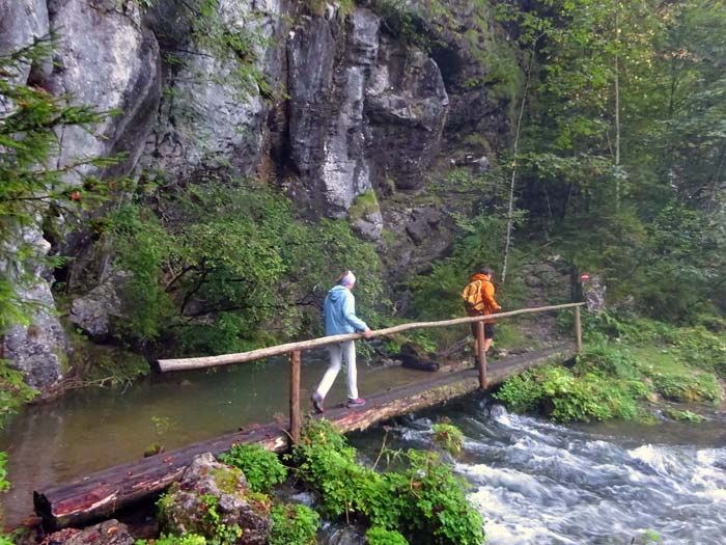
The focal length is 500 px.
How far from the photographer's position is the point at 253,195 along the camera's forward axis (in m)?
11.0

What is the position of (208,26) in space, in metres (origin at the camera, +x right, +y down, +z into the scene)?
(-3.29, -5.25, 10.77)

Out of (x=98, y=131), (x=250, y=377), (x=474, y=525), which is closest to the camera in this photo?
(x=474, y=525)

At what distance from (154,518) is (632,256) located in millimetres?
14555

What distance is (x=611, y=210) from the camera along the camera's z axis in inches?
613

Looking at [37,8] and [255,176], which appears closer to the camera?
[37,8]

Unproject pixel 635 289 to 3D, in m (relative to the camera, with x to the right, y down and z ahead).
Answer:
(8.04, 0.49, 14.89)

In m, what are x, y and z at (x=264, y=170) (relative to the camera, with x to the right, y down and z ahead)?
(-2.88, -2.99, 14.84)

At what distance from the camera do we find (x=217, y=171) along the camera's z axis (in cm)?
1233

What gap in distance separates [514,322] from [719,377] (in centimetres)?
508

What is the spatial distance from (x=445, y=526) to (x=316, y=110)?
1295cm

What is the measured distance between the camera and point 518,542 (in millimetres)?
5199

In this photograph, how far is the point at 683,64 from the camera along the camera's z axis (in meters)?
15.7

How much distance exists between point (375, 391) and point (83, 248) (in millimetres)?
6306

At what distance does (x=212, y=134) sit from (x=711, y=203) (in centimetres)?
1457

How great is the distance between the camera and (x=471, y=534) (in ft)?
15.6

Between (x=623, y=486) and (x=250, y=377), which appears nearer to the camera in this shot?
(x=623, y=486)

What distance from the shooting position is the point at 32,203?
3.84 m

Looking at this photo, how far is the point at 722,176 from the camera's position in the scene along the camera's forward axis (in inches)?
599

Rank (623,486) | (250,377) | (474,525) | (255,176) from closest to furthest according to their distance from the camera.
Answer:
1. (474,525)
2. (623,486)
3. (250,377)
4. (255,176)

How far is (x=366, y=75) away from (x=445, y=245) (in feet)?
21.1

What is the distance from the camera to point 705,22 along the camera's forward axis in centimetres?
1509

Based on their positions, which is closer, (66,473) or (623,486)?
(66,473)
